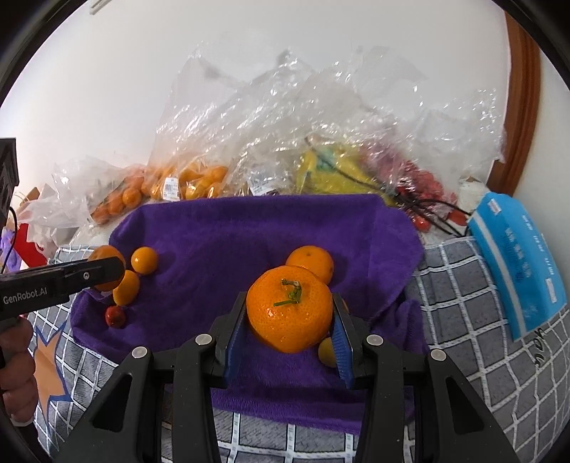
### position of the large stemmed mandarin wrt camera, x right, y down, z forward, units cm?
[0.0, 2.8, 9.0]

